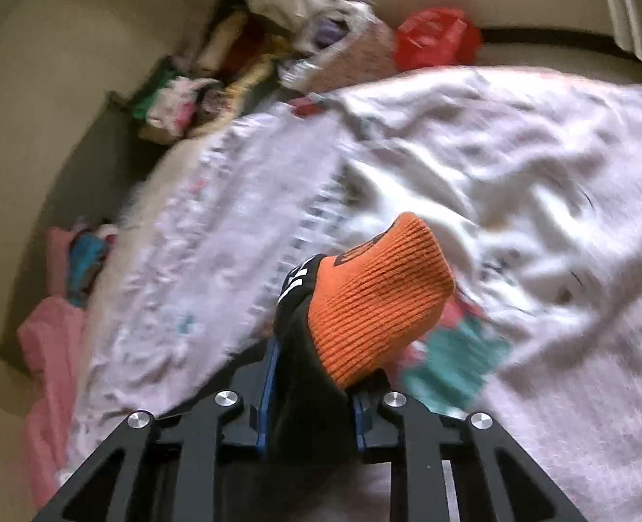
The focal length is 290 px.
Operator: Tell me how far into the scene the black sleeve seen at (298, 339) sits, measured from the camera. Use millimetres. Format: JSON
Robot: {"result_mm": 91}
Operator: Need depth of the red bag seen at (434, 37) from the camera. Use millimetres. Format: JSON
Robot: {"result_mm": 813}
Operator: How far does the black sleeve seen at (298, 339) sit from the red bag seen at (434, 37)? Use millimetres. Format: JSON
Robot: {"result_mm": 1237}
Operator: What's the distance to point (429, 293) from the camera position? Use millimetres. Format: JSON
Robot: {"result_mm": 85}
